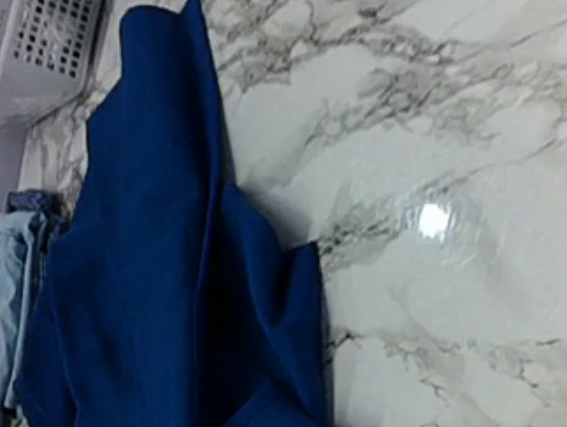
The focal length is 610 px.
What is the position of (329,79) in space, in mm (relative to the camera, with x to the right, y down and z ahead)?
(22, -67, 298)

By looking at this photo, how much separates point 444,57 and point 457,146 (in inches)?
1.61

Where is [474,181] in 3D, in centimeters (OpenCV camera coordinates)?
(7.2, -1.2, 22.0)

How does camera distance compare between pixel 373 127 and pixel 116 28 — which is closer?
pixel 373 127

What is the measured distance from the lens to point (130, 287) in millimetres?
331

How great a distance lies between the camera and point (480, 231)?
0.214 meters

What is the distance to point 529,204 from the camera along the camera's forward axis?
0.654 feet

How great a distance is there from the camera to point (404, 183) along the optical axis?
0.811 ft

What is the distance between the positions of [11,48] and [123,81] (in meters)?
0.206

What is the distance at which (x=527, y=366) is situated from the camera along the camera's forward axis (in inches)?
7.44

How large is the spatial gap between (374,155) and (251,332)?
10.5cm

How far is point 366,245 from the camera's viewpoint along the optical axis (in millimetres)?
260

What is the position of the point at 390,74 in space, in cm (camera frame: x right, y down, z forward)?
(4.7, -6.2, 26.4)

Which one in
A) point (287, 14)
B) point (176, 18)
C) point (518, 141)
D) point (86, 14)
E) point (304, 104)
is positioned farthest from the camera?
point (86, 14)

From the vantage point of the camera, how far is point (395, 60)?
0.263m

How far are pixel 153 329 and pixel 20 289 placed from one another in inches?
12.26

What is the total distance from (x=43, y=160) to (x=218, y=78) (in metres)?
0.424

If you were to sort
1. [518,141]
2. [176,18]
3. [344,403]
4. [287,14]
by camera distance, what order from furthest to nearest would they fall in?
[176,18]
[287,14]
[344,403]
[518,141]

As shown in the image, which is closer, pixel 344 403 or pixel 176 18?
pixel 344 403

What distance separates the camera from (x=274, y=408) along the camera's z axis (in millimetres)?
260

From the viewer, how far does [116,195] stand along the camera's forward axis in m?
0.381

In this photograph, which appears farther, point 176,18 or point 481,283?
point 176,18

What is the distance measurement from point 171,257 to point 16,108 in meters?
0.385
